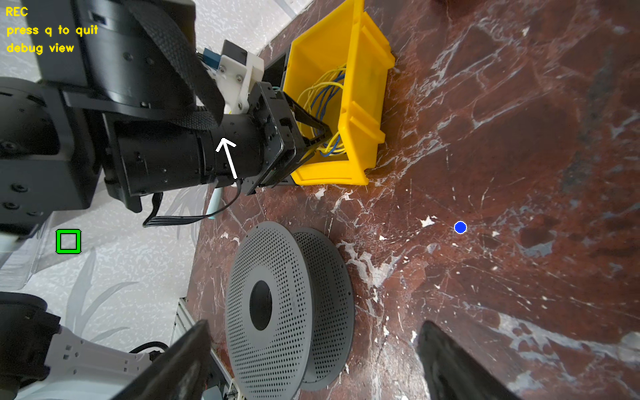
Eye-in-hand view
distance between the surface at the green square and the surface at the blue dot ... 866 mm
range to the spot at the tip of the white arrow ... 186 mm
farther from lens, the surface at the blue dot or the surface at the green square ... the surface at the green square
